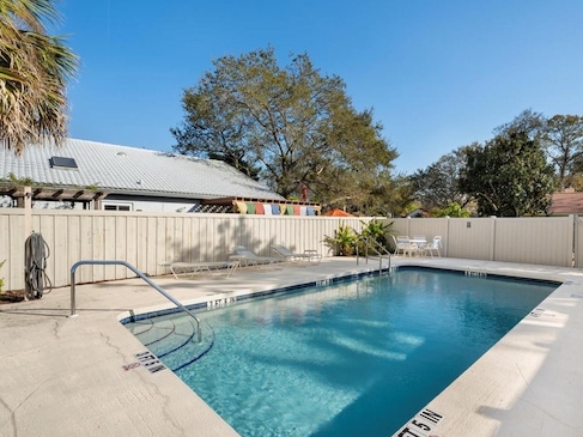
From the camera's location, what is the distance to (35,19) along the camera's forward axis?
552 cm

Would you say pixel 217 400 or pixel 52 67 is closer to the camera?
pixel 217 400

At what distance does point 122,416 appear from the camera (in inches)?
101

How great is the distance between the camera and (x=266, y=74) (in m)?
20.6

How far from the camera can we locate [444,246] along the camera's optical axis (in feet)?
44.3

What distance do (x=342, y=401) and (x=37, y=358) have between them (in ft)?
10.2

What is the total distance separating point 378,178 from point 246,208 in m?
14.9

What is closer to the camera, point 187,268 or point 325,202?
point 187,268

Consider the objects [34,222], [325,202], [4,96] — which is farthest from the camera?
[325,202]

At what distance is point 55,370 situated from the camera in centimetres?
335

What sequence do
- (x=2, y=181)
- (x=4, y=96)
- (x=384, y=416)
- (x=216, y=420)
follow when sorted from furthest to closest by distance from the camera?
(x=2, y=181) > (x=4, y=96) > (x=384, y=416) > (x=216, y=420)

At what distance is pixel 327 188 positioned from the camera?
2307cm

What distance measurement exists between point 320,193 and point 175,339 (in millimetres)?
19279

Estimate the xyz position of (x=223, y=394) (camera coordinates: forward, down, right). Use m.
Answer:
(3.49, 1.78, -0.67)

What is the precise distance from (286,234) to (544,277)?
785 centimetres

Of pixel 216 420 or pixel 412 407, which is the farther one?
pixel 412 407

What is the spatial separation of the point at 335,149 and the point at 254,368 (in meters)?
19.4

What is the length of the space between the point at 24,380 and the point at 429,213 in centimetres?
2988

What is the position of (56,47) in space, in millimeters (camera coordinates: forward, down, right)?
(5952, -2783, -3777)

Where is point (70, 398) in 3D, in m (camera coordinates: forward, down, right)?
(2.85, 1.43, -1.75)

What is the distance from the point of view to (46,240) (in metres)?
7.18

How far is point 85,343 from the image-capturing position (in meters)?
4.06

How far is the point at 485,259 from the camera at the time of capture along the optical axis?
40.5ft
